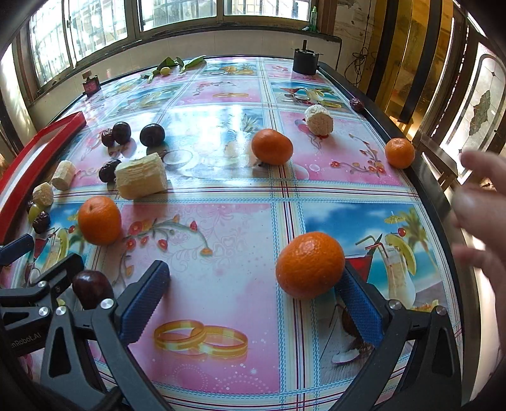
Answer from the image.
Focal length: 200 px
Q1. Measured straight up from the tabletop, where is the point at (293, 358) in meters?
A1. 0.000m

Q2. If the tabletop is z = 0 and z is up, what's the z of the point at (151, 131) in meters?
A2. 0.019m

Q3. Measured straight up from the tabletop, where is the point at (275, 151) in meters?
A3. 0.020m

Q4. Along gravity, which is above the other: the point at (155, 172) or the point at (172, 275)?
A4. the point at (155, 172)

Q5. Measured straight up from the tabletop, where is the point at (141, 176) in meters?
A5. 0.022m

